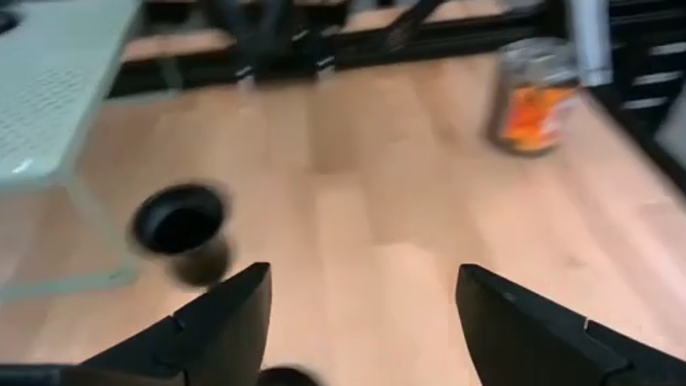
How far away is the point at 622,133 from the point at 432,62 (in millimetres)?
243

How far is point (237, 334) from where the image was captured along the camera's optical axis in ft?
0.249

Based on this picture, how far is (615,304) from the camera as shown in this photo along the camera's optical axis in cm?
32.9

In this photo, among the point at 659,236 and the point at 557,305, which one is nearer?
the point at 557,305

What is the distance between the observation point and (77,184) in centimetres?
28.8

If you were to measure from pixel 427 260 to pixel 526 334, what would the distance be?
294 mm

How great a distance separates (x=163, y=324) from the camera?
0.224 feet

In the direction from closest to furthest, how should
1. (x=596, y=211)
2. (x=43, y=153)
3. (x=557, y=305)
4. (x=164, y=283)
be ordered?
(x=557, y=305), (x=43, y=153), (x=164, y=283), (x=596, y=211)

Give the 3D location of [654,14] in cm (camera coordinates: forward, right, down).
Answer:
(61.8, 42.5, -24.4)

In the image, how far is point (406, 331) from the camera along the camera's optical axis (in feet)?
1.051

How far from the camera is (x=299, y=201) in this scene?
0.424 metres

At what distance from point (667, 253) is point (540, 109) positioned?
15.8 cm

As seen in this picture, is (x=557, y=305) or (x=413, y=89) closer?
(x=557, y=305)

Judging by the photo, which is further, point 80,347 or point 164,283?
point 164,283

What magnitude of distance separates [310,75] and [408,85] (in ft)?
0.431

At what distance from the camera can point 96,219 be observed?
31.3 cm

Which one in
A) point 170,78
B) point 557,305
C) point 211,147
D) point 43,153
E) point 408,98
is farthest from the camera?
point 170,78

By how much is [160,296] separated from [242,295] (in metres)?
0.308

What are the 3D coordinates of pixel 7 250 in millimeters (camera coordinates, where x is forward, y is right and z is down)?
(396, -321, 55)

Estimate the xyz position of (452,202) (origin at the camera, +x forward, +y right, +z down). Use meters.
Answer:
(0.412, 0.102, 0.009)

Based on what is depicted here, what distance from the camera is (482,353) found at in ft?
0.303

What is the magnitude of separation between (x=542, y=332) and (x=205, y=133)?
0.491 meters

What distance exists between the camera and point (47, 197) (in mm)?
446
